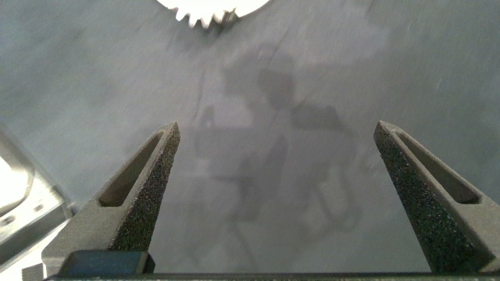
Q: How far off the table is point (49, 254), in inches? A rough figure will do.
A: 7 inches
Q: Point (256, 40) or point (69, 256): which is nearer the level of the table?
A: point (256, 40)
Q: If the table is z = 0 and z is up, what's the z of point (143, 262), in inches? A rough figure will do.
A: 7 inches
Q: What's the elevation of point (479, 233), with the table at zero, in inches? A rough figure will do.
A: 6 inches
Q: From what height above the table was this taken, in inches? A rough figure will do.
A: 9 inches
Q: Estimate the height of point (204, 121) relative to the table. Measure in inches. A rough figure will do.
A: 0 inches
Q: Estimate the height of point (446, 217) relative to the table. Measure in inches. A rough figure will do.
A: 6 inches
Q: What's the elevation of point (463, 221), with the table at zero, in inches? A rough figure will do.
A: 6 inches
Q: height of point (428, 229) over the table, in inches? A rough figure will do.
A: 6 inches
